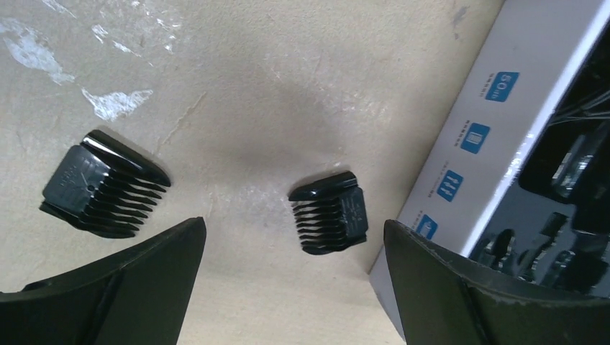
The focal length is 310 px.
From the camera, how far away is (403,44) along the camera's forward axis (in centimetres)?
17.2

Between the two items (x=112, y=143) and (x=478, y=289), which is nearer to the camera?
(x=478, y=289)

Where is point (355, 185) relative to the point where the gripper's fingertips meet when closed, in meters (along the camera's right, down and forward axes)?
(0.036, -0.018, 0.039)

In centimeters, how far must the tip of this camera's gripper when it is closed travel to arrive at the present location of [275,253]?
6.2

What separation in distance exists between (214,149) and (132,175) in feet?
0.142

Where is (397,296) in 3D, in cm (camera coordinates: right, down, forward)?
(3.6, 4.9, 12.5)

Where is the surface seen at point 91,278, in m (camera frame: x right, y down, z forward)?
(-0.055, 0.026, 0.077)

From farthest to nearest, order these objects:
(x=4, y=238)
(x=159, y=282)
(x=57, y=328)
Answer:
1. (x=4, y=238)
2. (x=159, y=282)
3. (x=57, y=328)

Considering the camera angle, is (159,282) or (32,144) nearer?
(159,282)

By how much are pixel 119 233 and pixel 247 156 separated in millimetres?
83

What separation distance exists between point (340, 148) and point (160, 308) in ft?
0.409

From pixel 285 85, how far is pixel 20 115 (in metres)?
0.129

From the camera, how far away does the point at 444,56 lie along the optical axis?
18.0cm

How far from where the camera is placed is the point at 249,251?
0.198m

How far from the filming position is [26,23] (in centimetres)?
13.5

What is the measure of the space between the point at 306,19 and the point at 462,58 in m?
0.097

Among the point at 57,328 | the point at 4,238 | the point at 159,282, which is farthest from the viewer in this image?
the point at 4,238

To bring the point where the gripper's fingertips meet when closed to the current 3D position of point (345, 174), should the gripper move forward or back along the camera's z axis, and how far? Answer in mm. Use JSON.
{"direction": "forward", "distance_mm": 41}

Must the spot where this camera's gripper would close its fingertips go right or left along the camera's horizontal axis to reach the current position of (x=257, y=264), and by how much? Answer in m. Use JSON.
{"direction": "left", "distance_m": 0.027}

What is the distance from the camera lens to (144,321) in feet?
0.302

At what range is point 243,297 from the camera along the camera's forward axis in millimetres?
210

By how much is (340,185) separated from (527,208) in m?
0.101

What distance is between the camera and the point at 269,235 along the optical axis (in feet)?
0.646

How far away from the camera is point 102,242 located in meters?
0.176

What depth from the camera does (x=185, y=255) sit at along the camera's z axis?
0.404 feet

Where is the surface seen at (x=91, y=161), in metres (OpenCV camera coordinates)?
(-0.107, -0.007, 0.150)

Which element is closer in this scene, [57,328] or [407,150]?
[57,328]
